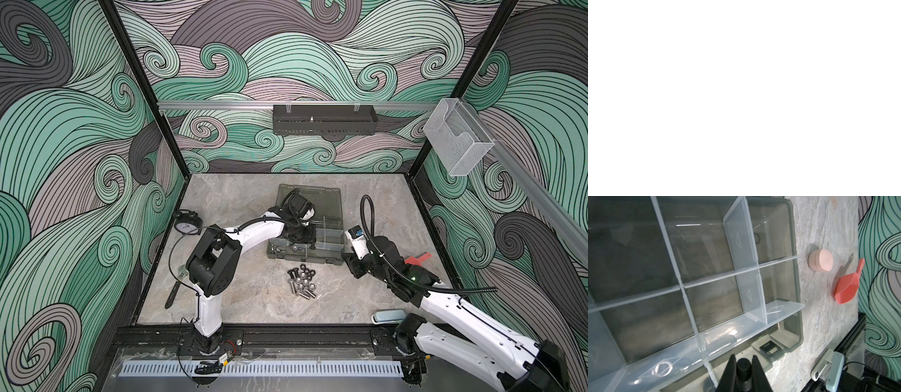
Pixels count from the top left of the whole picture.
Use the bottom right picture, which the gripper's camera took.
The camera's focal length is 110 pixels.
Q1. The gripper tips — how far from the red scoop at (847,287) (inches)? Round it.
A1. 15in

